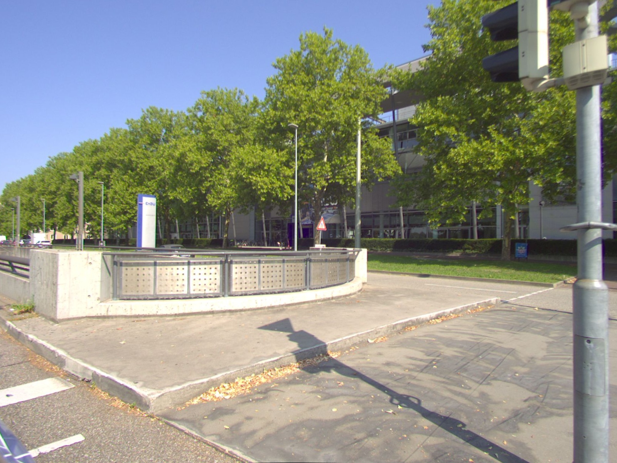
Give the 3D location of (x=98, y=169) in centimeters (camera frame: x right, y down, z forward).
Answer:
(-3188, -915, 5722)

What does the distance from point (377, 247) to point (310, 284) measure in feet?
98.1

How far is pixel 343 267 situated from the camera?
351 inches

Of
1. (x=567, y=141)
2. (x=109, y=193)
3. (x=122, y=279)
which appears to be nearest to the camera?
(x=122, y=279)

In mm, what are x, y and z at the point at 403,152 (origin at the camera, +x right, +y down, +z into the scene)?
(12009, -9755, 49370)

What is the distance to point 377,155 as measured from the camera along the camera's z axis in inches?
1240

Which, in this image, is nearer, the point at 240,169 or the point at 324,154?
the point at 240,169

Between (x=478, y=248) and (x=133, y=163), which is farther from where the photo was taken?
(x=133, y=163)

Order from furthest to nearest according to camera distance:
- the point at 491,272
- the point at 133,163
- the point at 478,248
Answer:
1. the point at 133,163
2. the point at 478,248
3. the point at 491,272

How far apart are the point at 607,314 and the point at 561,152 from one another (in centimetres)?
1327

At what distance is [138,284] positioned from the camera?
6184mm

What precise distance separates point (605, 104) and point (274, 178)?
2516 cm

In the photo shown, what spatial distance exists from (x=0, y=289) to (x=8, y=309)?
2493mm

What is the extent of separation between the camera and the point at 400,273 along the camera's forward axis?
18276 mm

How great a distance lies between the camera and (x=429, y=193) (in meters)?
23.6

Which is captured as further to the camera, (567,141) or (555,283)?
(567,141)

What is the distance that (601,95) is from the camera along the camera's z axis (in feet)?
6.87

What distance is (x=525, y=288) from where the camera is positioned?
44.3 feet

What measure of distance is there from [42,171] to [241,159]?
2729 inches

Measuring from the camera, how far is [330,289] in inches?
313

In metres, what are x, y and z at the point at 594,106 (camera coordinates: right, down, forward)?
(1.54, -0.66, 2.13)

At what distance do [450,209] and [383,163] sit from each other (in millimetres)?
12717

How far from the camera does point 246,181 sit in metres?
27.4
